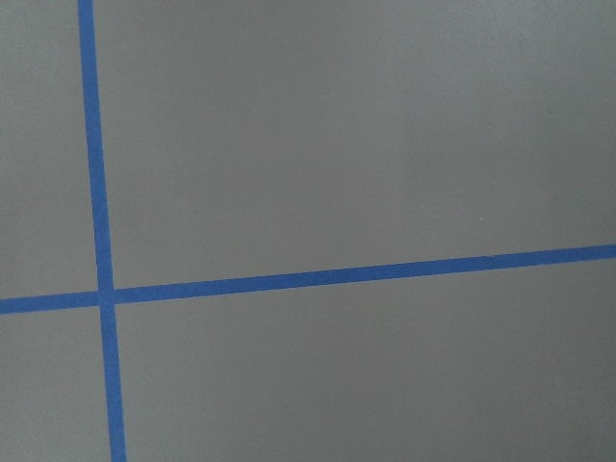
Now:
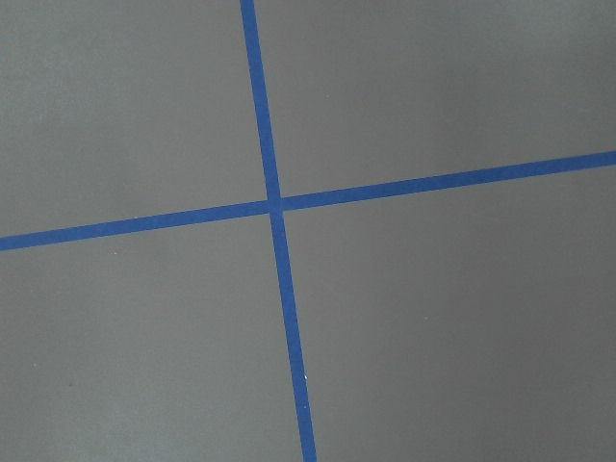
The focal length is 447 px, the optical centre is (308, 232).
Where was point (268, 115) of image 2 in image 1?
[104, 199]
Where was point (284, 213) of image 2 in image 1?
[116, 305]
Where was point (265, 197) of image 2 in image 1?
[95, 288]
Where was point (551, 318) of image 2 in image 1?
[393, 426]
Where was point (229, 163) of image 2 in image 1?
[57, 248]
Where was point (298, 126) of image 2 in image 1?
[137, 213]
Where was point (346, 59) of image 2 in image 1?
[193, 145]
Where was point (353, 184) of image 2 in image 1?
[194, 278]
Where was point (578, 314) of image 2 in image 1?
[421, 422]
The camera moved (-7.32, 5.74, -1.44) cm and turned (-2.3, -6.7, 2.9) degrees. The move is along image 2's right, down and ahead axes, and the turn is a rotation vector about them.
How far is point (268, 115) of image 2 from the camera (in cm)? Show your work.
Same point in image 1: (104, 199)
Lens distortion: small
Without the rotation = (104, 199) rotated by (2.3, 6.7, -2.9) degrees = (162, 191)
Parallax in x = 162 - 268 = -106 px
Pixels from centre = 162 - 308 = -146 px
Depth = (focal length * move right - pixels from centre * move ahead) / parallax = (447 * (-7.32) - (-146) * (-1.44)) / (-106) = (-3272.04 - 210.24) / (-106) = -3482.28 / (-106) = 32.9 cm
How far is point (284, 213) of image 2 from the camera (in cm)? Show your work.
Same point in image 1: (116, 305)
Lens distortion: small
Without the rotation = (116, 305) rotated by (2.3, 6.7, -2.9) degrees = (179, 292)
Parallax in x = 179 - 284 = -105 px
Pixels from centre = 179 - 308 = -129 px
Depth = (focal length * move right - pixels from centre * move ahead) / parallax = (447 * (-7.32) - (-129) * (-1.44)) / (-105) = (-3272.04 - 185.76) / (-105) = -3457.8 / (-105) = 32.9 cm
